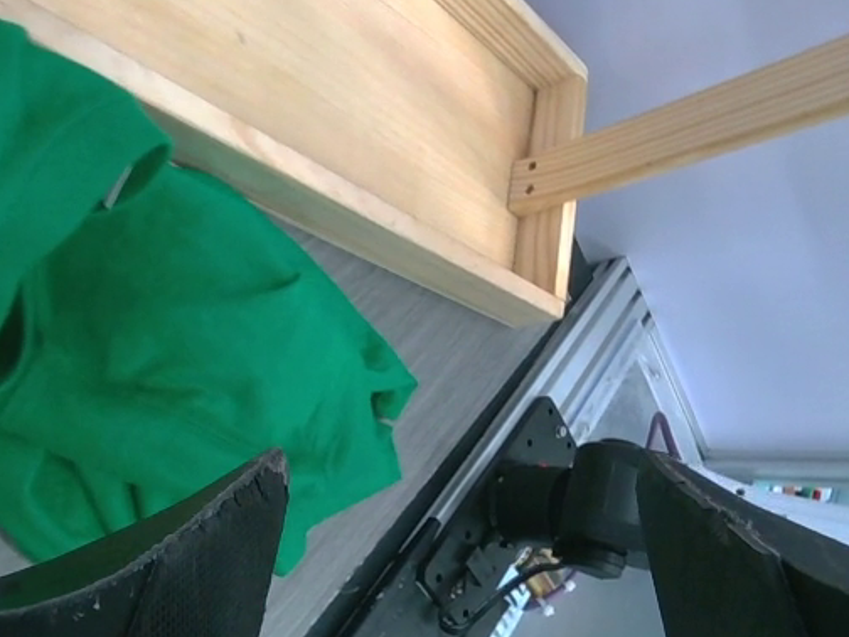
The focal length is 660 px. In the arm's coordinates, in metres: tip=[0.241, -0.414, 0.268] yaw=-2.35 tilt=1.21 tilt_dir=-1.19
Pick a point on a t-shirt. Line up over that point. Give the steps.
T-shirt: at (142, 334)
Going straight down, the gripper lands at: (155, 469)
Gap right in the image ~ -0.010 m
Gap up in the image ~ 0.054 m
Image right, in the arm's axes = (cos(yaw), sin(yaw)) = (cos(-2.35), sin(-2.35)) = (-0.703, -0.711)
Image up, in the arm's axes = (-sin(yaw), cos(yaw)) = (0.711, -0.703)
Move = gap right * image right + gap up * image up = -0.010 * (-0.703, -0.711) + 0.054 * (0.711, -0.703) = (0.045, -0.031) m
Goal = tip + move = (0.241, -0.414) + (0.045, -0.031) = (0.286, -0.445) m
Length of the move = sqrt(0.045**2 + (-0.031)**2) = 0.055 m
Already lined up (within 0.02 m)? 0.055 >= 0.02, so no
